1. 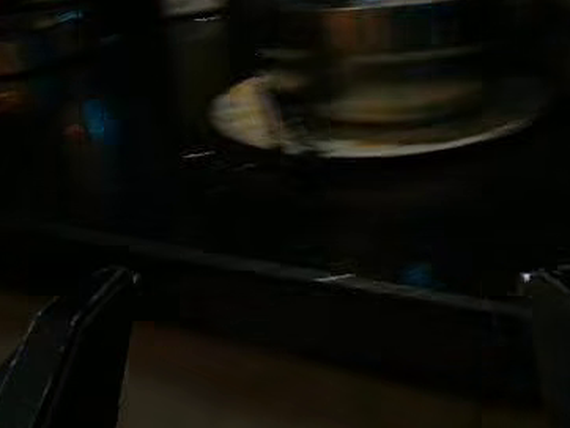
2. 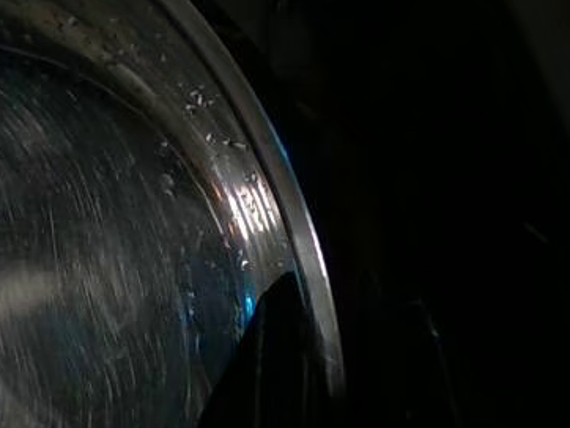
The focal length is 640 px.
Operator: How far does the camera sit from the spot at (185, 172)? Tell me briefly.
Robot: Approximately 122 mm.
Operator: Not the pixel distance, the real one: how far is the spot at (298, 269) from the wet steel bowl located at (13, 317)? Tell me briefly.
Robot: Roughly 87 mm.
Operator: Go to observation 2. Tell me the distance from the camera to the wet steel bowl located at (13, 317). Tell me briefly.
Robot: I'd estimate 142 mm.
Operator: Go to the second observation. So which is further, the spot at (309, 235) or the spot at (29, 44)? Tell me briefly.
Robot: The spot at (29, 44).
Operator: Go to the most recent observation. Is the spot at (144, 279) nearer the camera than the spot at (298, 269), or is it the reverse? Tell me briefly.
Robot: The spot at (298, 269) is the nearer one.
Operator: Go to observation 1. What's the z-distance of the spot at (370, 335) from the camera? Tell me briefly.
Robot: Its depth is about 231 mm.
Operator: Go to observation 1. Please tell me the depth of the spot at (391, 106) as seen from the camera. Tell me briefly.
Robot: The spot at (391, 106) sits about 327 mm away.
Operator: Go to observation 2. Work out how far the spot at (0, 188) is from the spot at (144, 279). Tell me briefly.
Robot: About 40 mm.
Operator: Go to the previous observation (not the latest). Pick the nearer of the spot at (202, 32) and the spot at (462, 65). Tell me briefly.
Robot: It looks like the spot at (462, 65) is nearer.
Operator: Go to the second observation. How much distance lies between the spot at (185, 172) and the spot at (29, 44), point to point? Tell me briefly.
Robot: About 42 mm apart.
